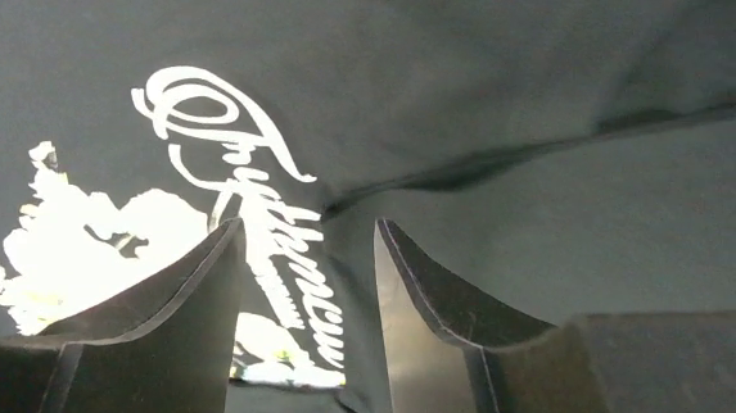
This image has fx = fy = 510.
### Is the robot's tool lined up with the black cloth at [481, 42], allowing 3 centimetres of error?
No.

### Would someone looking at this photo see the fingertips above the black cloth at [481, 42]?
No.

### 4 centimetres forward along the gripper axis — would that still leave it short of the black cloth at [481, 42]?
Yes.

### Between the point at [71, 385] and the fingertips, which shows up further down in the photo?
The point at [71, 385].

